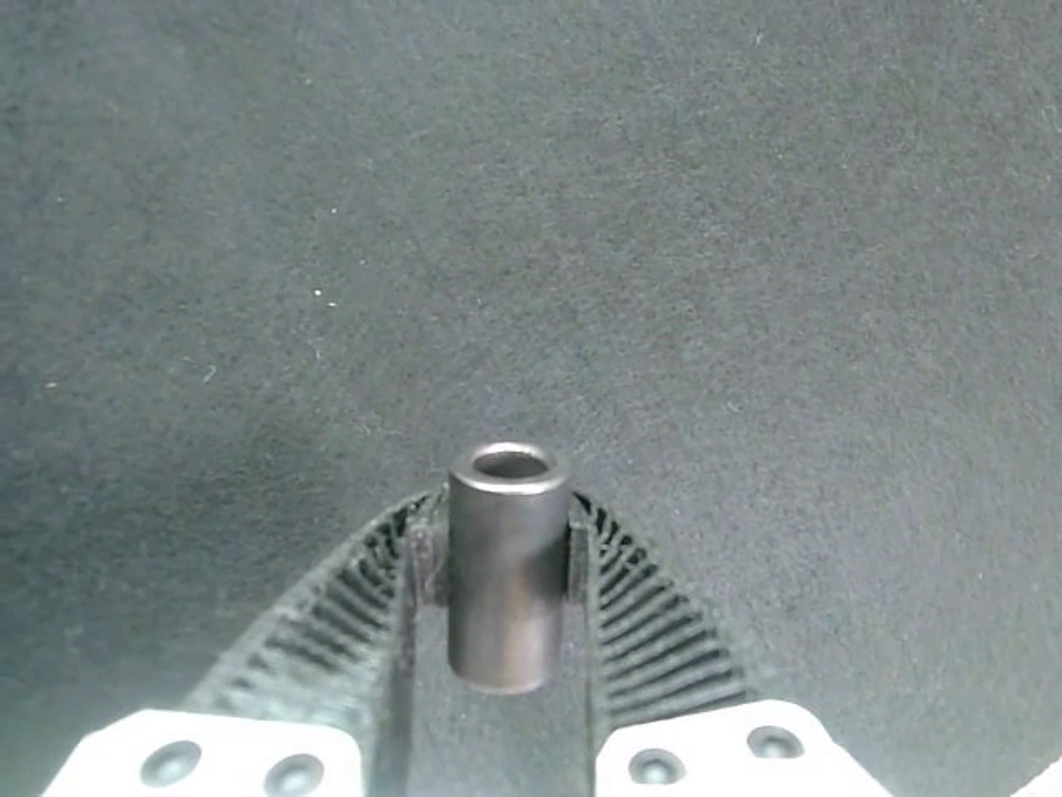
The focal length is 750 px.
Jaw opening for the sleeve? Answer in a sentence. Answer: The width of the sleeve is 1.9 centimetres.
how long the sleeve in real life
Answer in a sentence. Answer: The longest visible dimension of the sleeve is 4.0 centimetres.
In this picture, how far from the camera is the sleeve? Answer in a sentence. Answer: The sleeve sits 11.8 centimetres from the camera.
